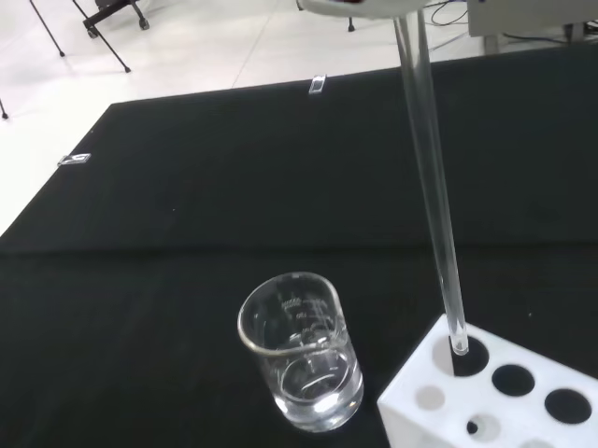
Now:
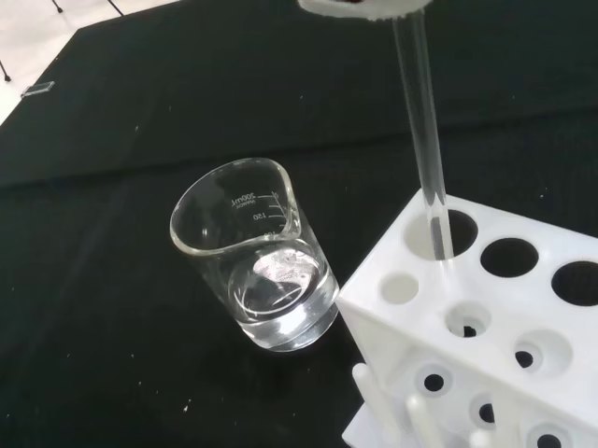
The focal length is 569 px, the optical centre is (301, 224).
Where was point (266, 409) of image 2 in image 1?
out of view
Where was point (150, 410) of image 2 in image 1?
out of view
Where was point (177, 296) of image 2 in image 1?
[217, 373]
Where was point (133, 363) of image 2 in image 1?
[178, 432]
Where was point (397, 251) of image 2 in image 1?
[428, 367]
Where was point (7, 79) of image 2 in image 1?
[5, 117]
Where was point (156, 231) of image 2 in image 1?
[193, 311]
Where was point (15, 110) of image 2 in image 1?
[51, 178]
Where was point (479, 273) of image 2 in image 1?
[491, 390]
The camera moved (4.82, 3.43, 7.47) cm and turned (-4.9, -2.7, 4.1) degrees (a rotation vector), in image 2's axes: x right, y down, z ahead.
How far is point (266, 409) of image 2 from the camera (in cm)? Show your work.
Match in image 1: out of view, so can't triangulate
Depth by eye ≈ 31.9 cm
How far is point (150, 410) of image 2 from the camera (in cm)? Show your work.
Match in image 1: out of view, so can't triangulate
Depth by eye ≈ 34.4 cm
